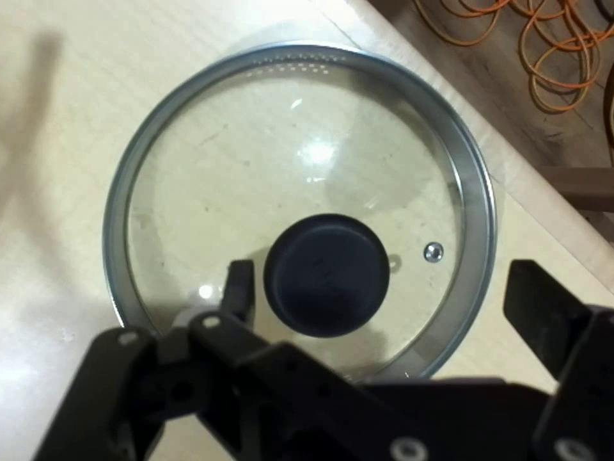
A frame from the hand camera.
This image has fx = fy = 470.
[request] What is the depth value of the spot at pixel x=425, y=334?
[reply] 11.9 in or so.
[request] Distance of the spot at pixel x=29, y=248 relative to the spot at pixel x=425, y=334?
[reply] My estimate is 9.5 in.
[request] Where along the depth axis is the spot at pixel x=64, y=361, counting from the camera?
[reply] Its depth is about 10.9 in.
